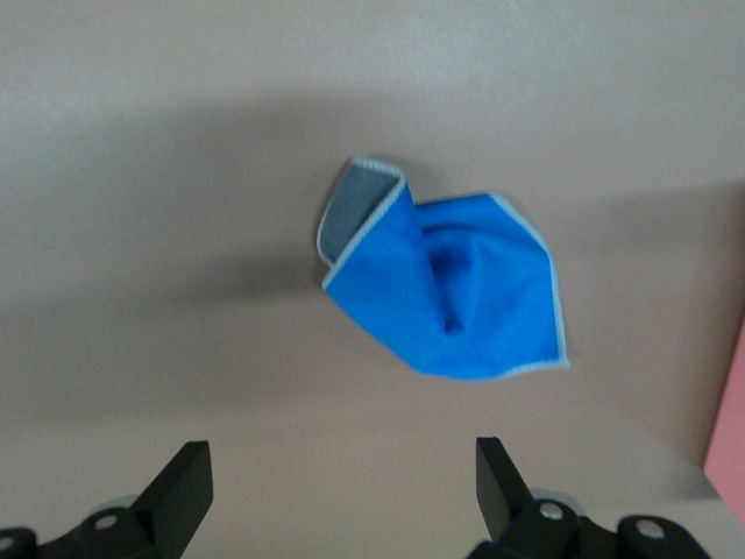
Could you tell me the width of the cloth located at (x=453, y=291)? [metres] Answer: 0.148 metres
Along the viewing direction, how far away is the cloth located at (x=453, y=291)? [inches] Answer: 12.5 inches
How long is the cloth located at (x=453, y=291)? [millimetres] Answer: 211 millimetres
